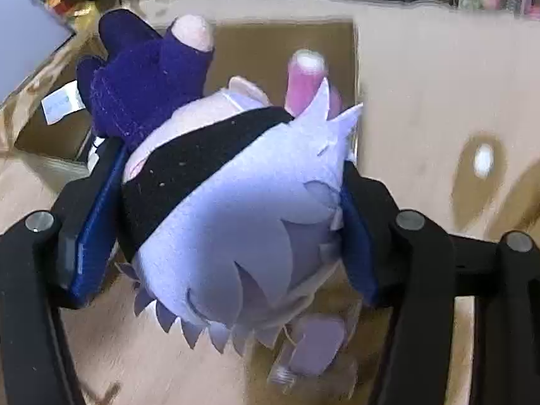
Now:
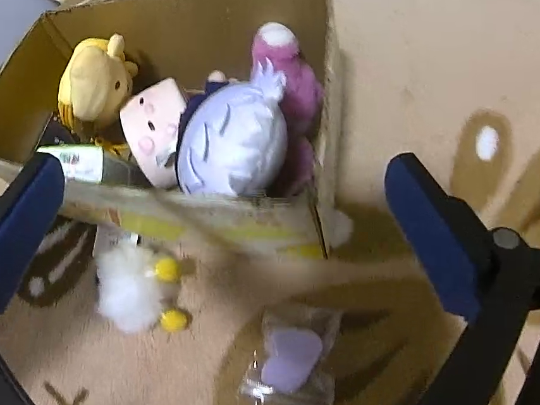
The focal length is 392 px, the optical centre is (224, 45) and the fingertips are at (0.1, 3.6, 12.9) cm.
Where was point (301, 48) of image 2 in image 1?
[329, 77]
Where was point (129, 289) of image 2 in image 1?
[174, 283]
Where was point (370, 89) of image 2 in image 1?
[381, 114]
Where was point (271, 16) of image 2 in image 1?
[305, 48]
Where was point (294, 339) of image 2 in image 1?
[320, 327]
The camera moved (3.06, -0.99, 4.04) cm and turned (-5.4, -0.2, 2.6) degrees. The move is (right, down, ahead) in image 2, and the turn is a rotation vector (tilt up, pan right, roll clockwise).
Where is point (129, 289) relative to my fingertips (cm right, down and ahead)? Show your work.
Match in image 1: (174, 283)
Lens distortion: too large to triangulate
Depth by eye: about 20.0 cm
Right of the camera: about -5.8 cm
Down from the camera: about 14.9 cm
Offset = (right, down, depth) - fingertips = (-5.8, 14.9, 20.0) - (0.1, 3.6, 12.9) = (-5.9, 11.3, 7.1) cm
Between the fingers? no
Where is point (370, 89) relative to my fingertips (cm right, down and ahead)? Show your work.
Match in image 1: (381, 114)
Lens distortion: too large to triangulate
Depth by eye: about 30.3 cm
Right of the camera: about 11.9 cm
Down from the camera: about 3.6 cm
Offset = (right, down, depth) - fingertips = (11.9, 3.6, 30.3) - (0.1, 3.6, 12.9) = (11.8, 0.0, 17.4) cm
Between the fingers? no
